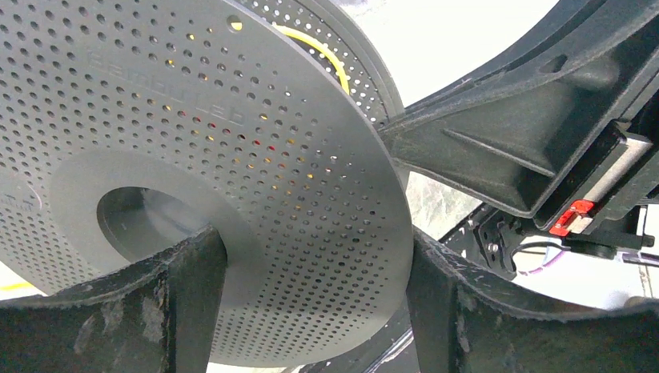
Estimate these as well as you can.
In this image, the depth of point (110,248) is roughly 5 inches.
The distance from the camera to point (70,174) is 5 inches.
Of the two, point (81,41) and point (640,197), the one nearest the camera is point (81,41).
